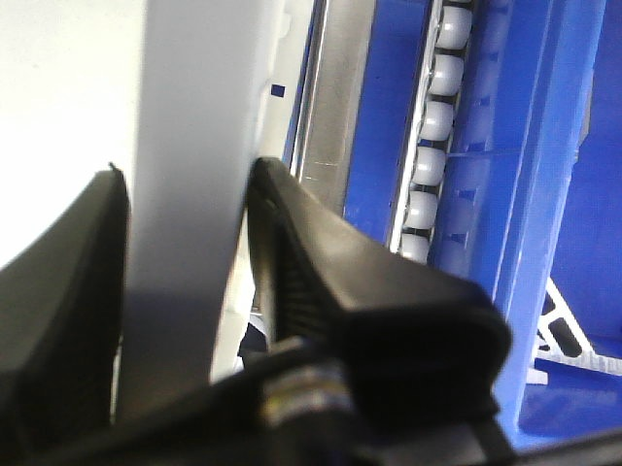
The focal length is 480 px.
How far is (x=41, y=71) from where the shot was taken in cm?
27.7

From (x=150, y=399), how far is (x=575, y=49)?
209 mm

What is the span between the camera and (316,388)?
55mm

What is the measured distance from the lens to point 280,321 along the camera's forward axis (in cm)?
9.6

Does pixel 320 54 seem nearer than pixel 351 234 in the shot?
No

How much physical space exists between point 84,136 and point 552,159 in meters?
0.252

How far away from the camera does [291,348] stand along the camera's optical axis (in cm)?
6.0

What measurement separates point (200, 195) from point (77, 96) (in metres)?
0.228

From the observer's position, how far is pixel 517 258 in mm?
217

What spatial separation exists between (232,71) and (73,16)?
237mm

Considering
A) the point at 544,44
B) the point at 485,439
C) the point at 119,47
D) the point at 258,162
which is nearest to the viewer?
the point at 485,439

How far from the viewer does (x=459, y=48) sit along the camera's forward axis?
1.098 feet

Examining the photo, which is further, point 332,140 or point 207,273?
point 332,140

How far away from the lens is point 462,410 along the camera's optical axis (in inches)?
2.48

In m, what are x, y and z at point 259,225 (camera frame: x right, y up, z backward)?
(-0.011, -0.002, -0.106)

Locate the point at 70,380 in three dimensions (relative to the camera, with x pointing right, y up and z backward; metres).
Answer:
(-0.033, -0.023, -0.067)

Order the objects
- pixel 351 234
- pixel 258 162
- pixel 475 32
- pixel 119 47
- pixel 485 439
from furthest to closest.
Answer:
pixel 475 32 > pixel 119 47 > pixel 258 162 > pixel 351 234 > pixel 485 439

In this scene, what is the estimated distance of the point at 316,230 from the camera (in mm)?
85

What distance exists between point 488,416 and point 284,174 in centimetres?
6.4

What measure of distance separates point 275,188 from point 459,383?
0.054 metres

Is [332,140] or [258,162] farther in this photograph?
[332,140]

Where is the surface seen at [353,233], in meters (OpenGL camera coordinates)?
(0.008, -0.003, -0.085)

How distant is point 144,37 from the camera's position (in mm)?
86
